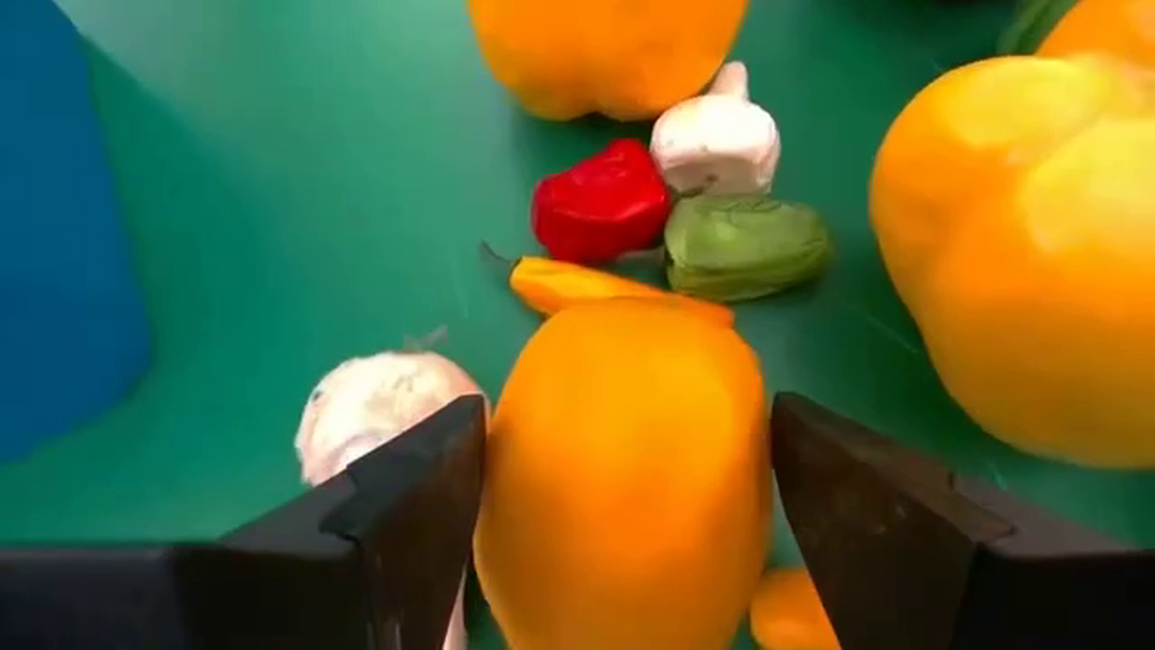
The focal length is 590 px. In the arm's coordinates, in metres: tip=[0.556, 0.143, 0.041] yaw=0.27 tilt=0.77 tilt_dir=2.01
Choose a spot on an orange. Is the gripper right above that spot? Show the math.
Orange: pixel (623, 535)
Spot straight below the gripper: (630, 421)
Gap right in the image ≈ -0.001 m
Gap up in the image ≈ -0.022 m
Image right, in the arm's axes = (cos(yaw), sin(yaw)) = (cos(0.27), sin(0.27)) = (0.964, 0.267)
Image up, in the arm's axes = (-sin(yaw), cos(yaw)) = (-0.267, 0.964)
Move = gap right * image right + gap up * image up = -0.001 * (0.964, 0.267) + (-0.022) * (-0.267, 0.964) = (0.005, -0.021) m
New position = tip + move = (0.556, 0.143) + (0.005, -0.021) = (0.561, 0.122) m
Length of the move = sqrt(0.005^2 + (-0.021)^2) = 0.022 m
Lined up (within 0.02 m)? 0.022 >= 0.02, so no
